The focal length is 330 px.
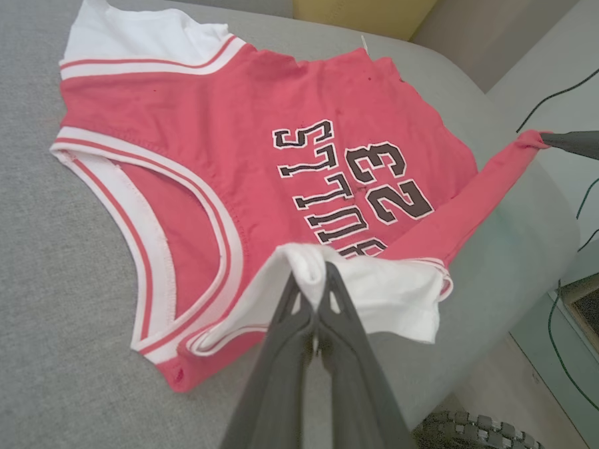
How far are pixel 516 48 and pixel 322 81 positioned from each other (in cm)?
72.2

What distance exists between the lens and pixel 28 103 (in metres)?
0.221

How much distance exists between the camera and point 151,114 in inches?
9.59

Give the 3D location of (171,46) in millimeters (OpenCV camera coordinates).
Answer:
(-112, -155, 295)

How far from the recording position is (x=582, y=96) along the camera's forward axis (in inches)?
29.69

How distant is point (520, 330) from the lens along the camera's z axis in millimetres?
819

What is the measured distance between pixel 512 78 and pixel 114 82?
1007mm

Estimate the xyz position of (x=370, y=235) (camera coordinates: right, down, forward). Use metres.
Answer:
(0.062, 0.010, 0.282)

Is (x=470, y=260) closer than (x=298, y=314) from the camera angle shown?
No

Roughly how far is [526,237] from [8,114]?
55.3 centimetres

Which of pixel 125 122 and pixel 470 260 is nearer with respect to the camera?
pixel 125 122

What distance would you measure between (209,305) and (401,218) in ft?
0.657

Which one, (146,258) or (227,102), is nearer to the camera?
(146,258)

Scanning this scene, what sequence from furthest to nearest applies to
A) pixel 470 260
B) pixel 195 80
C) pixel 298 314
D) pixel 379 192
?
1. pixel 470 260
2. pixel 379 192
3. pixel 195 80
4. pixel 298 314

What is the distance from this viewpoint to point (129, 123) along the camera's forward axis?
0.765 feet

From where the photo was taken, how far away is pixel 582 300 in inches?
28.19

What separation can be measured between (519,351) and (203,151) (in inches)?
38.02

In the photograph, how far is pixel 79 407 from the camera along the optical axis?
15.5 cm

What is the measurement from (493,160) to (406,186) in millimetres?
95

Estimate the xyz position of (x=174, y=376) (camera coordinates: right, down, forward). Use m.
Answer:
(-0.068, 0.083, 0.174)

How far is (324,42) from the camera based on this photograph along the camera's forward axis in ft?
1.482

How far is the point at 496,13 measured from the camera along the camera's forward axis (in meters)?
0.688

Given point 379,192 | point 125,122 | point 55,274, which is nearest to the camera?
point 55,274
